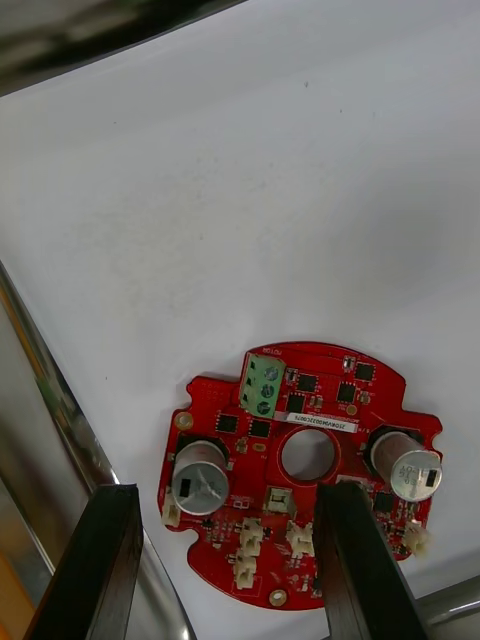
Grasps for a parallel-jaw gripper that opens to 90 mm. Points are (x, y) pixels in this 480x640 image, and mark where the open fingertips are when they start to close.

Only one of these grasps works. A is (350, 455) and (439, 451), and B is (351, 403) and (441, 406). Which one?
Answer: A

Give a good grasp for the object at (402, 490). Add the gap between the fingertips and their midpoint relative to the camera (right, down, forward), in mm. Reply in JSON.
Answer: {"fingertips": [[355, 501], [433, 409]], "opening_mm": 39, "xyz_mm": [53, 47, 126]}

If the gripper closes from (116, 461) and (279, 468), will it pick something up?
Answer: Yes

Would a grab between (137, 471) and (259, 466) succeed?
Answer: Yes

